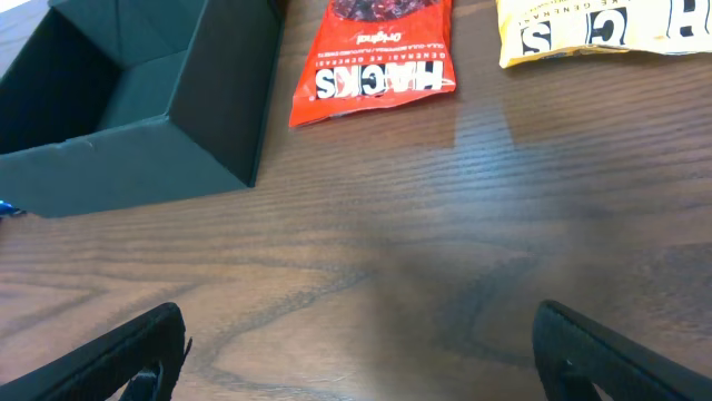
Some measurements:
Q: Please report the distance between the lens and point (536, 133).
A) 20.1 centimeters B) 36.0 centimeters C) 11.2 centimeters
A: A
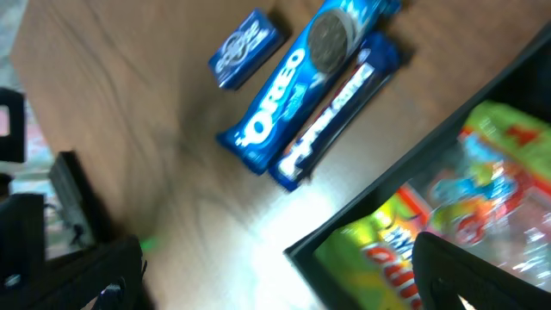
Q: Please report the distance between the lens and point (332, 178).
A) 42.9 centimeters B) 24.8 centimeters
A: B
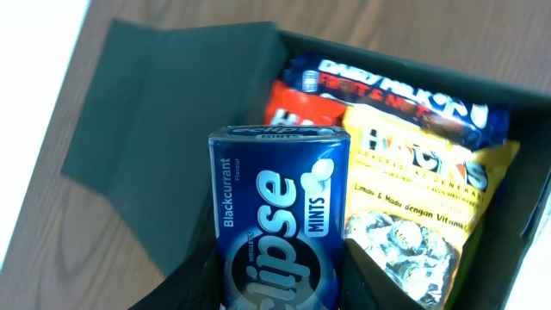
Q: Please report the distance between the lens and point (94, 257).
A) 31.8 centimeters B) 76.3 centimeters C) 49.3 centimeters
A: A
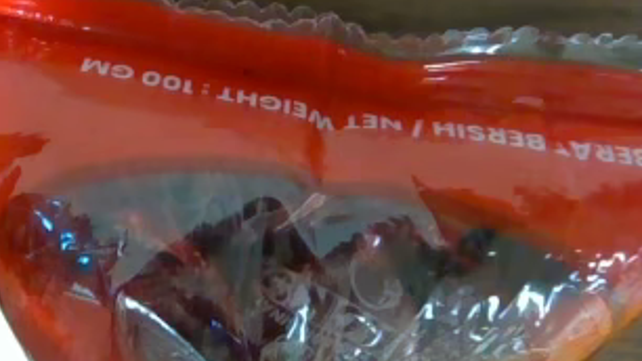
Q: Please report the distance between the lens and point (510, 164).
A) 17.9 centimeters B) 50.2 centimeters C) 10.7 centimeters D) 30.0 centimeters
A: C
